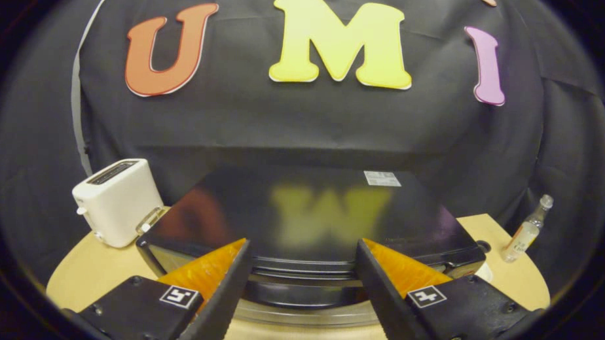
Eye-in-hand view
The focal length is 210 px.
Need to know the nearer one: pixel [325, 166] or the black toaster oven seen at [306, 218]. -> The black toaster oven seen at [306, 218] sits closer.
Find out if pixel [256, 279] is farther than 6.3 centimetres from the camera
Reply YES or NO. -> YES
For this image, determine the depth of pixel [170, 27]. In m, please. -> 0.356 metres, roughly.
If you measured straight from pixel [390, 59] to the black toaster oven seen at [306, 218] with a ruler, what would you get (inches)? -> My estimate is 18.9 inches.
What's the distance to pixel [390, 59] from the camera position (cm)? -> Somewhere near 42.2 centimetres.
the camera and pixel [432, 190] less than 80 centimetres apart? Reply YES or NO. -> YES
